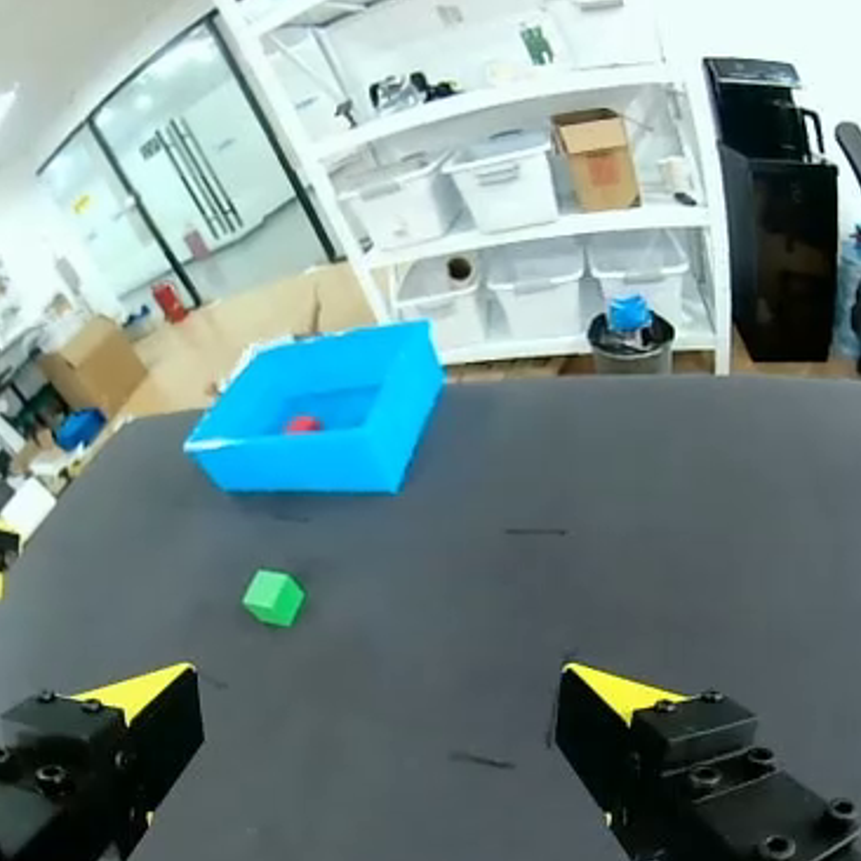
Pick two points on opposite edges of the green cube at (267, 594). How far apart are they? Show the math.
True span ≈ 4.5 cm
Opposite edges: (247, 585), (300, 611)
Span in the image = √((300 - 247)² + (611 - 585)²) = 59 px
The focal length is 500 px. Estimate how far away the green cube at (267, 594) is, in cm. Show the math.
Distance from the camera = focal length · true span / span in the image = 500 · 4.5 / 59 = 38.1 cm
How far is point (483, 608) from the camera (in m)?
0.315
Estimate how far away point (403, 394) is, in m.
0.420
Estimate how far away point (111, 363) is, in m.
3.049
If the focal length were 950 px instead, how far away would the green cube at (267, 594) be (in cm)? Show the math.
Distance from the camera = focal length · true span / span in the image = 950 · 4.5 / 59 = 72.5 cm
